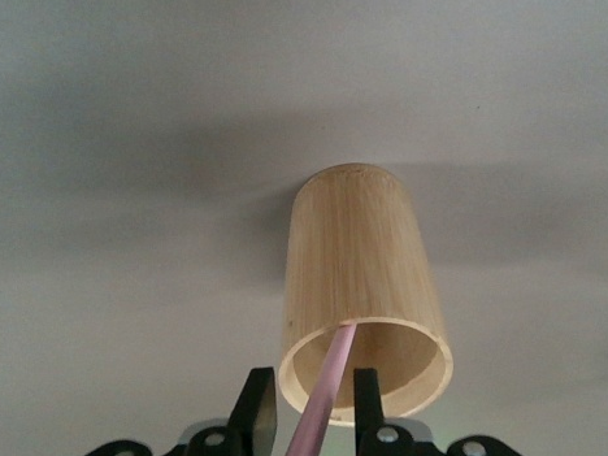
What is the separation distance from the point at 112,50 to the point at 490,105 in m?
0.21

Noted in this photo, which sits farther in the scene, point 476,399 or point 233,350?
point 476,399

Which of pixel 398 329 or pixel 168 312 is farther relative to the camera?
pixel 168 312

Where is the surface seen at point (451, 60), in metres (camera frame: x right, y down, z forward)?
(0.079, -0.090, 0.261)

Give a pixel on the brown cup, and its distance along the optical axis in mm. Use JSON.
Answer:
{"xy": [360, 286], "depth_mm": 226}

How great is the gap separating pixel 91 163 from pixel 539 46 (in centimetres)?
26.4

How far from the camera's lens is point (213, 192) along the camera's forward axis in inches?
12.60

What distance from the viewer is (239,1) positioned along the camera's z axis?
0.25 meters

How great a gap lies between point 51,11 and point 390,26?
170 mm

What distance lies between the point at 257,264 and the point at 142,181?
9.5 cm

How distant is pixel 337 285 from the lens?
0.23m

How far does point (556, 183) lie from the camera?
1.007 ft

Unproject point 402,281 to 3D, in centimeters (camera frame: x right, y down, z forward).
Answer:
(4.6, 2.5, 23.2)

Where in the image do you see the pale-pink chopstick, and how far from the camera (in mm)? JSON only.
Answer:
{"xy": [320, 413], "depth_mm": 157}

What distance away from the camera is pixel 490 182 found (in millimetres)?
308

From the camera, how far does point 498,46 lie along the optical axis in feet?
0.84

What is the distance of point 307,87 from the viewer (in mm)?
275

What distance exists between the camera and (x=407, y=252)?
0.827 feet

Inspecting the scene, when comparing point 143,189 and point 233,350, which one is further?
point 233,350
